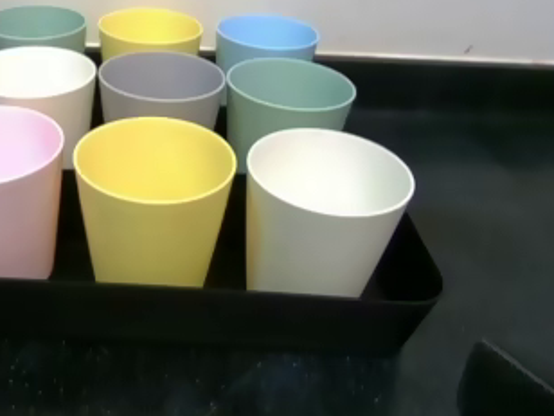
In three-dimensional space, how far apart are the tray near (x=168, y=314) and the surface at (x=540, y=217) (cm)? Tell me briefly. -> The straight-line distance between the tray near (x=168, y=314) and the surface at (x=540, y=217) is 28.7 cm.
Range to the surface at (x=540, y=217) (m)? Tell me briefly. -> Seen from the camera, the surface at (x=540, y=217) lies at a depth of 0.444 m.
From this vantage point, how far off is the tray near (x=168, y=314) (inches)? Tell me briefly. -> The tray near (x=168, y=314) is at a depth of 10.8 in.
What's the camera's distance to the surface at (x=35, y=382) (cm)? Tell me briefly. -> The z-distance from the camera to the surface at (x=35, y=382) is 25.4 cm.
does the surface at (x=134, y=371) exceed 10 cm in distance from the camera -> Yes.
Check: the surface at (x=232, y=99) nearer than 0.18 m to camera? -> No.
